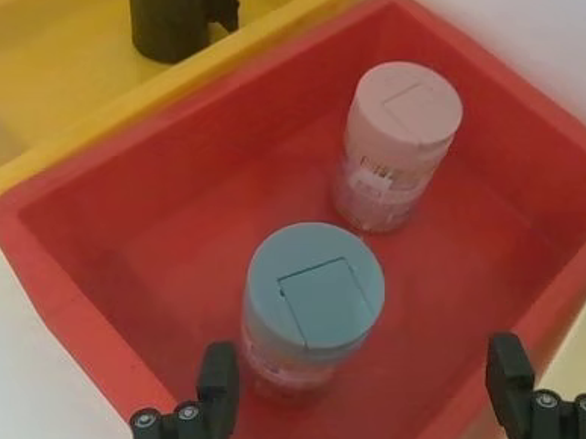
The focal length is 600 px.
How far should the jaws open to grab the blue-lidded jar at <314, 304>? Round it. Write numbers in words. Two inches.
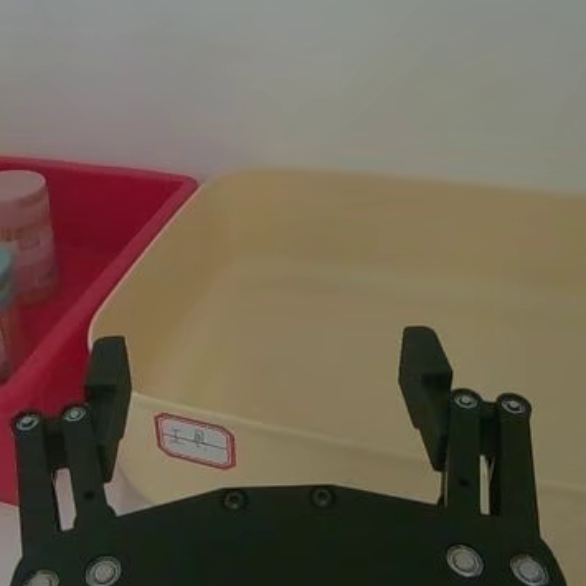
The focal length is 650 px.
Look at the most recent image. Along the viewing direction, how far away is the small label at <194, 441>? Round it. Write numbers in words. Nine inches.
